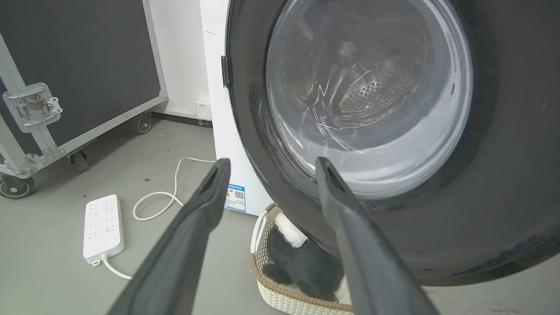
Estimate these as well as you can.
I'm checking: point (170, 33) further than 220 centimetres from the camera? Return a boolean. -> False
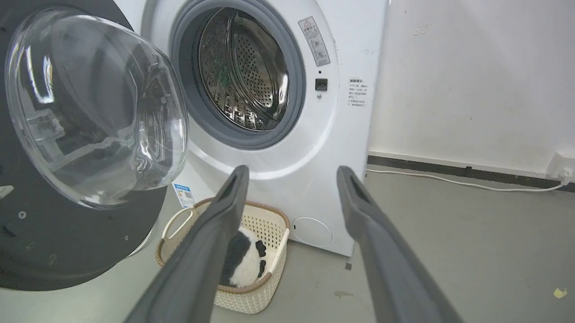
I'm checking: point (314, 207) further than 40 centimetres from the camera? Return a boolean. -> True
